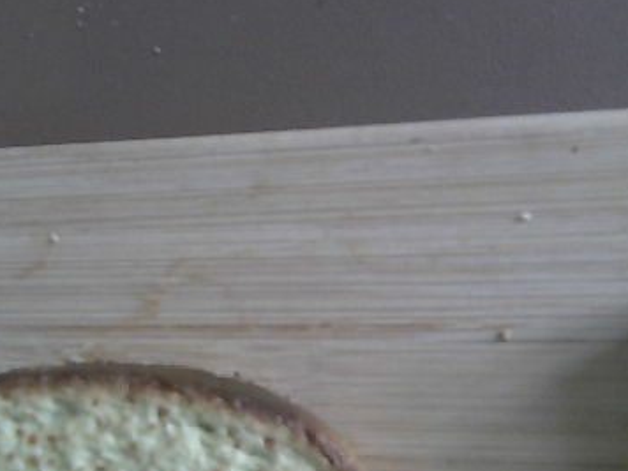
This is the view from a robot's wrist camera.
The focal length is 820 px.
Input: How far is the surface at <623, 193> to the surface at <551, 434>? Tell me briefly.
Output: About 0.046 meters apart.
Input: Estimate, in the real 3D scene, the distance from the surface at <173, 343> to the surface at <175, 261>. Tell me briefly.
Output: I get 0.016 meters.
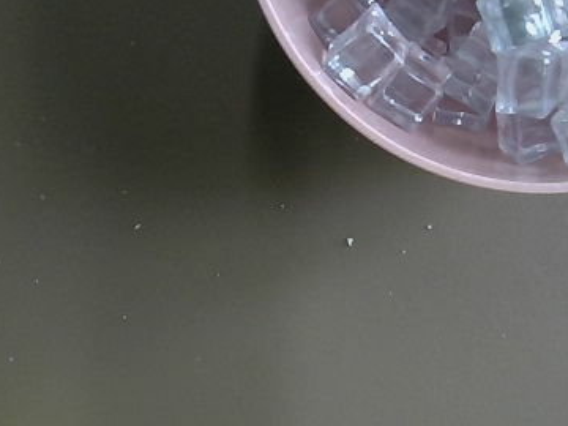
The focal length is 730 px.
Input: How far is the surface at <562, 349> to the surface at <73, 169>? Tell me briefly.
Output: About 0.242 meters apart.
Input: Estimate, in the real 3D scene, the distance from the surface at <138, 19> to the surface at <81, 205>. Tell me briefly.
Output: I get 0.089 meters.
